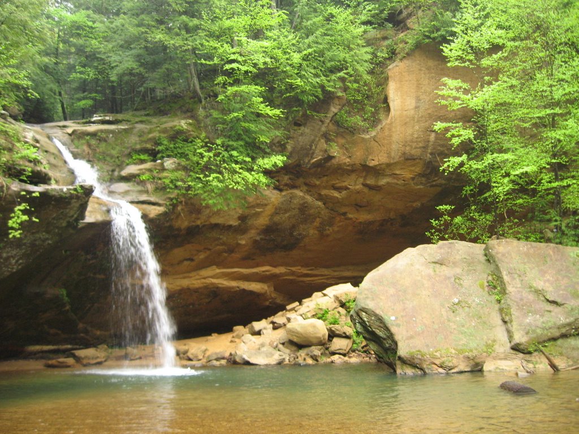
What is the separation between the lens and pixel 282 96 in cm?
1581

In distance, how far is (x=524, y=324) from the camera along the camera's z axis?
853cm

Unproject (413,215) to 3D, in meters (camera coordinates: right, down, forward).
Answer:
(4.77, -0.08, 17.06)

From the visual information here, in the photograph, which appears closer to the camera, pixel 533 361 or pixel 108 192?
pixel 533 361

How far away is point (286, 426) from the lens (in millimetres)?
4715

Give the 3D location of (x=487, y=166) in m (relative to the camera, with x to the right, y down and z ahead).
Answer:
(5.75, -1.45, 12.84)

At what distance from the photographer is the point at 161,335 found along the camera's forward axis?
50.6ft

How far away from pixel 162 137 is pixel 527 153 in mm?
11034

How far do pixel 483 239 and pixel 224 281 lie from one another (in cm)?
881

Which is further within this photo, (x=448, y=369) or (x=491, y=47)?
(x=491, y=47)

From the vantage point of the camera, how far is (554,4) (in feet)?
39.6

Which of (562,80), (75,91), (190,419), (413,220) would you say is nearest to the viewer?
(190,419)

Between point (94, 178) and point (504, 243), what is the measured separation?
448 inches

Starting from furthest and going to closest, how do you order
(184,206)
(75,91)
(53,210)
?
(75,91) → (184,206) → (53,210)

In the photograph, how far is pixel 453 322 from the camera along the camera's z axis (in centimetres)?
875

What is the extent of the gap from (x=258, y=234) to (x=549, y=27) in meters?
10.7

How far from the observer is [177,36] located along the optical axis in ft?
51.4

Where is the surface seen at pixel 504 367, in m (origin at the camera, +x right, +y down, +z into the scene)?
(3.90, 2.72, 8.00)

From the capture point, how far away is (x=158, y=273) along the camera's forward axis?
14.4 meters

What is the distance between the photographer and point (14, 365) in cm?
1290

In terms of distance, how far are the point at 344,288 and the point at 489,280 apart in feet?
17.6

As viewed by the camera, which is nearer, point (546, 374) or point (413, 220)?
point (546, 374)

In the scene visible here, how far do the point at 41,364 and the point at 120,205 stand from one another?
546 cm
